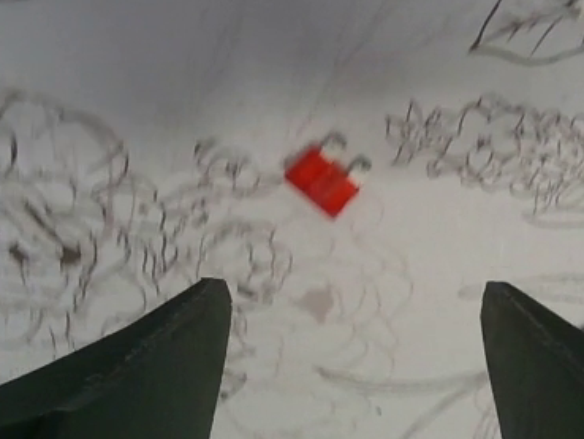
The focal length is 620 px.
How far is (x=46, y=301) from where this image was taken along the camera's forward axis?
0.208 metres

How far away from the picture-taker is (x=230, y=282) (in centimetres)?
19.7

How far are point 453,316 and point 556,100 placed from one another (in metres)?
0.075

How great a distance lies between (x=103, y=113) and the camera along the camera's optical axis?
174 millimetres

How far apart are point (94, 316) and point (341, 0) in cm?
12.7

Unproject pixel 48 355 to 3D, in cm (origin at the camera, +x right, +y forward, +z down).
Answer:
(-8.2, 21.9, 4.6)

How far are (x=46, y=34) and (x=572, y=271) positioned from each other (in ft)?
0.531

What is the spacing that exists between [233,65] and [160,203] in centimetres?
4.8

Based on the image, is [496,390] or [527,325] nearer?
[527,325]

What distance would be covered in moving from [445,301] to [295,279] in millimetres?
48

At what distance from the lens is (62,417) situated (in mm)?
71

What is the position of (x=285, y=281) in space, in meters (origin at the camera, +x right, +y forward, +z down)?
(-0.002, 0.194, 0.019)

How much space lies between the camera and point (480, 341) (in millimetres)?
198

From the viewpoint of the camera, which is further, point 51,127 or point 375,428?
point 375,428

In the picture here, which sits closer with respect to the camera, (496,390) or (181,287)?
(496,390)

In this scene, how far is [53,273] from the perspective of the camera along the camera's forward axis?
0.202 metres

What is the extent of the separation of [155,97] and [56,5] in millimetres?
32

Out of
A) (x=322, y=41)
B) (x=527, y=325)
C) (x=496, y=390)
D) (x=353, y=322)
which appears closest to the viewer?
(x=527, y=325)

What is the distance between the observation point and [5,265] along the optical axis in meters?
0.203

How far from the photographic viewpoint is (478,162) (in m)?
0.168

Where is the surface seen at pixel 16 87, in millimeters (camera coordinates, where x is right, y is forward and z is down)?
(-73, 173, -35)

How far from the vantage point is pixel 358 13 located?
0.153 m

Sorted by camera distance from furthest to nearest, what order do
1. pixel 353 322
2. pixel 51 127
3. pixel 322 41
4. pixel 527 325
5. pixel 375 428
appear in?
1. pixel 375 428
2. pixel 353 322
3. pixel 51 127
4. pixel 322 41
5. pixel 527 325
